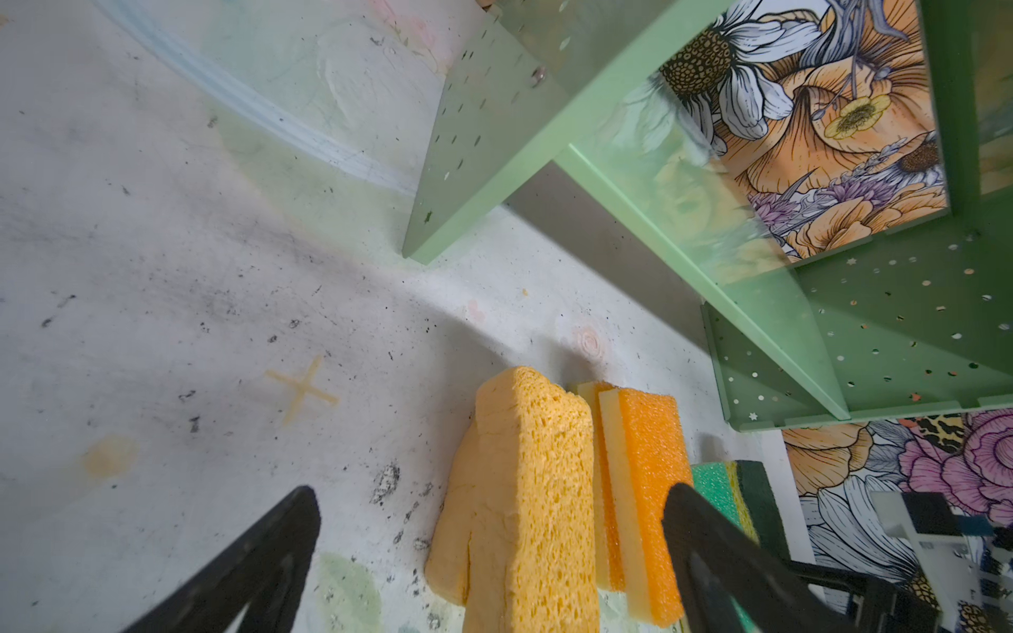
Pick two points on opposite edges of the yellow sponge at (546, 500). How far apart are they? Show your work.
Real size ≈ 5.6 cm
Edge pixels: (476, 500), (592, 500)
Size in the image = 592 - 476 = 116 px
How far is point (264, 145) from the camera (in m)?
0.191
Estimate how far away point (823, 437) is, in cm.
66.1
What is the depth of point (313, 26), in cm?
23.8
